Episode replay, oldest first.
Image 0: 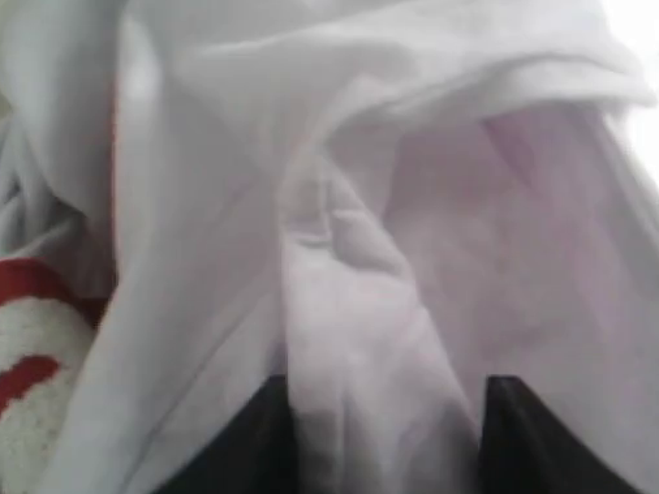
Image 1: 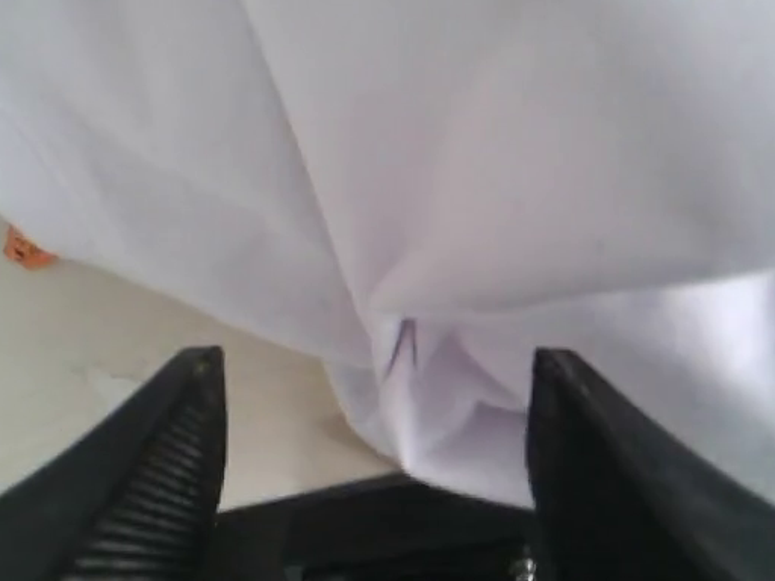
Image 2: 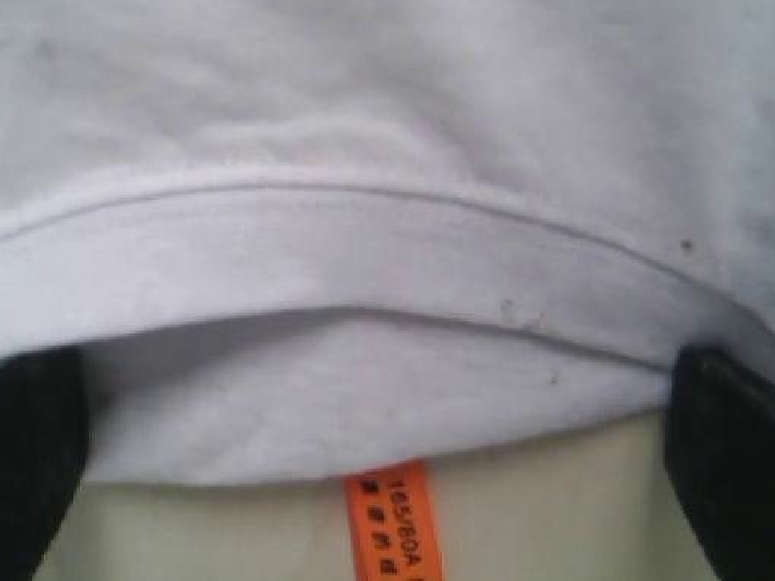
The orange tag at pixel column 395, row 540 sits 2 cm from the gripper's fingertips.
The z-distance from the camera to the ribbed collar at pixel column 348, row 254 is 10 cm.
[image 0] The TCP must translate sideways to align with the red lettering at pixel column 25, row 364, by 8 cm left.
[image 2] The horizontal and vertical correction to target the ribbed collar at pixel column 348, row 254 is 1 cm left and 3 cm up.
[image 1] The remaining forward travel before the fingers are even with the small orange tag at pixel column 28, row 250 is 12 cm.
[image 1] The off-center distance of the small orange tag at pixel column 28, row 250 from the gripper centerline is 12 cm left.
